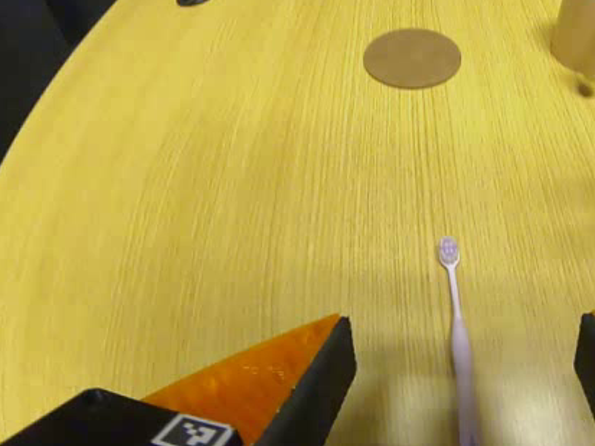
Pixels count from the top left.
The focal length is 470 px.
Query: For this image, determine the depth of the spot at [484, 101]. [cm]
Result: Seen from the camera, the spot at [484, 101] lies at a depth of 33.7 cm.
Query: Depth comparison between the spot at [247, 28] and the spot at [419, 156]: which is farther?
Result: Out of the spot at [247, 28] and the spot at [419, 156], the one further from the camera is the spot at [247, 28].
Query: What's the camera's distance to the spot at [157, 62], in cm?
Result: The range from the camera to the spot at [157, 62] is 45.5 cm.
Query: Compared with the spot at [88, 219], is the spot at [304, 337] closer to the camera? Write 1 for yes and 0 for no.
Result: 1
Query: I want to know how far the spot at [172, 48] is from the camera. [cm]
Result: The spot at [172, 48] has a depth from the camera of 46.6 cm.
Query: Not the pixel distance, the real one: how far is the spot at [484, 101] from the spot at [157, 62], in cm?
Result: As the crow flies, the spot at [484, 101] to the spot at [157, 62] is 33.9 cm.
